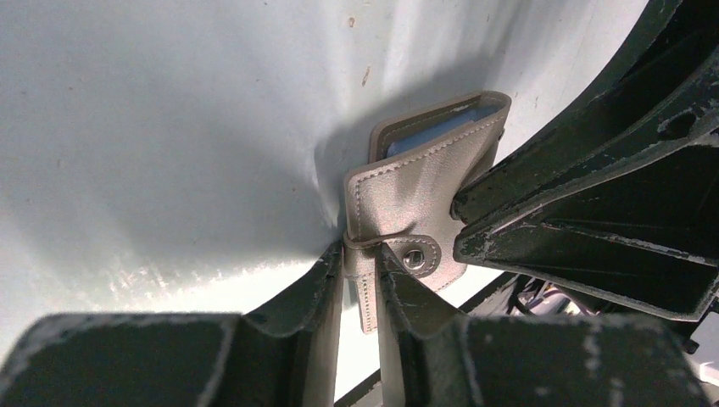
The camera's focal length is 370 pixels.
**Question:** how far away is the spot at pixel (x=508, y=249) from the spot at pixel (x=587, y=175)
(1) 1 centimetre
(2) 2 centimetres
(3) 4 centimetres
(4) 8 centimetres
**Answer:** 3

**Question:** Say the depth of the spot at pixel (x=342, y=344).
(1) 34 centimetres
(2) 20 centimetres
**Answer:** 2

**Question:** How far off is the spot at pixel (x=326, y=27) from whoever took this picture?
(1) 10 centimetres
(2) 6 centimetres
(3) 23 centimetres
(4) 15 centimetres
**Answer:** 1

